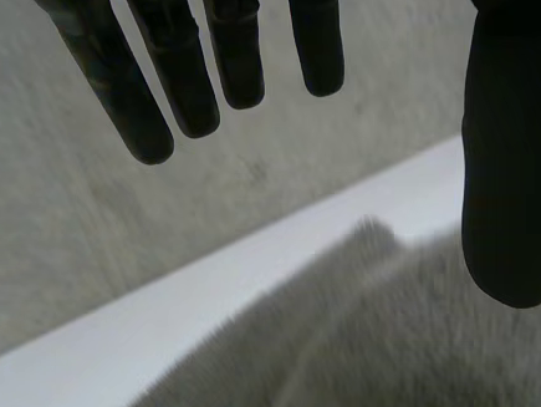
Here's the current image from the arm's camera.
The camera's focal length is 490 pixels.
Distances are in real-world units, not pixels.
distance from pixel (188, 327) to pixel (202, 215) is roughly 7.8in
Measured from the camera, pixel (29, 157) sits behind pixel (188, 327) by 3.0in.
Checking pixel (39, 247) against pixel (202, 215), the one with less depth is pixel (39, 247).
In camera coordinates, pixel (203, 266) has a depth of 22.8in.
Looking through the camera, pixel (123, 225) is about 22.1in away.
The actual distance between pixel (233, 192) and pixel (203, 266) is close to 4.2in.
